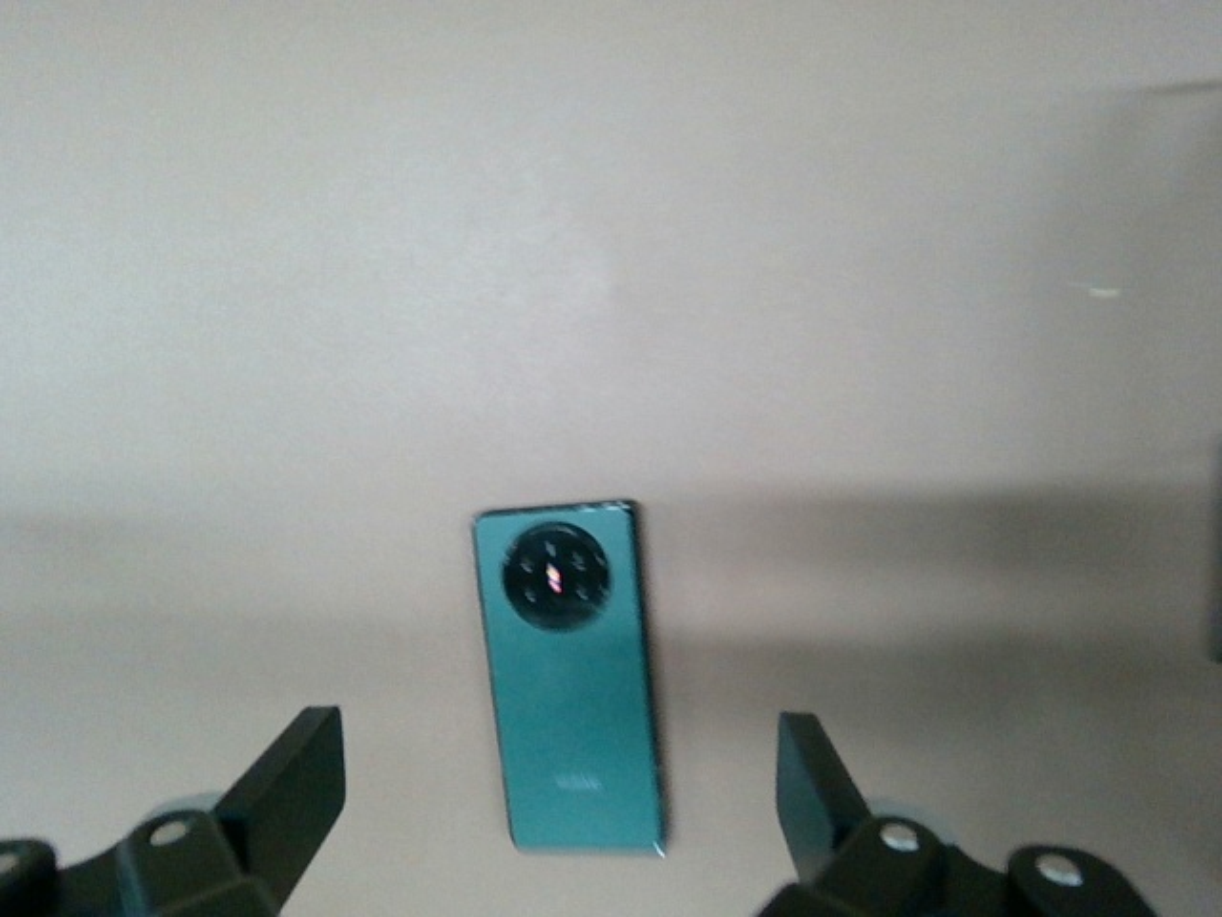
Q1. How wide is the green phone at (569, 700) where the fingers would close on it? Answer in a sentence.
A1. I'd say 71 millimeters.

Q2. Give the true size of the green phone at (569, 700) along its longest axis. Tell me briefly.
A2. About 156 millimeters, I think.

